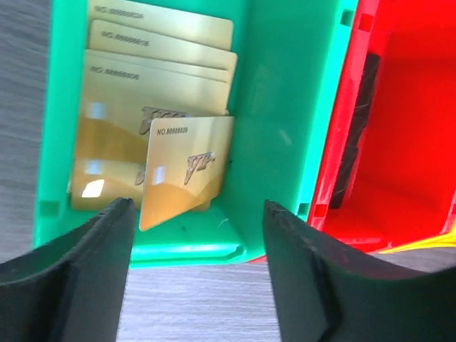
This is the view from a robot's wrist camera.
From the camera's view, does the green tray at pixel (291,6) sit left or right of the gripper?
Right

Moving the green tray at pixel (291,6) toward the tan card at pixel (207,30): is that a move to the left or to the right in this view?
Left

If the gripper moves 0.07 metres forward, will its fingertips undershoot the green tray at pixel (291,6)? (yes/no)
Yes

